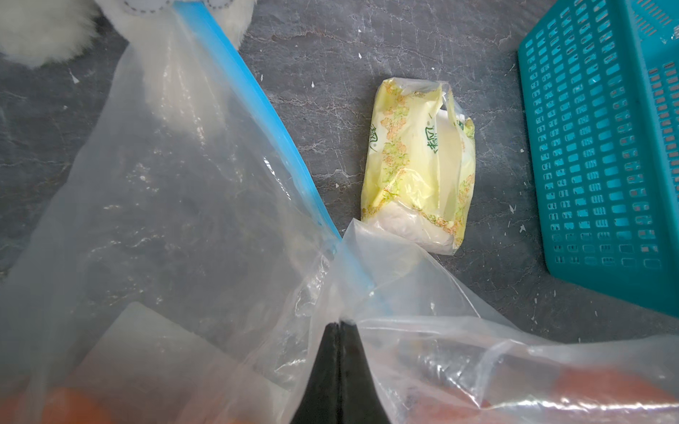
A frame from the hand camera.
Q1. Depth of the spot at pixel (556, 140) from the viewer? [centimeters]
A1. 25.6cm.

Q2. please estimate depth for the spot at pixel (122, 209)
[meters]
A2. 0.137m.

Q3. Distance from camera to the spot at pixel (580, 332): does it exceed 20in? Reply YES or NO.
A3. NO.

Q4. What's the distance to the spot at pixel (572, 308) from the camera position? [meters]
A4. 0.279m.

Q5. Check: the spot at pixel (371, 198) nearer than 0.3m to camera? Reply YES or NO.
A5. YES.

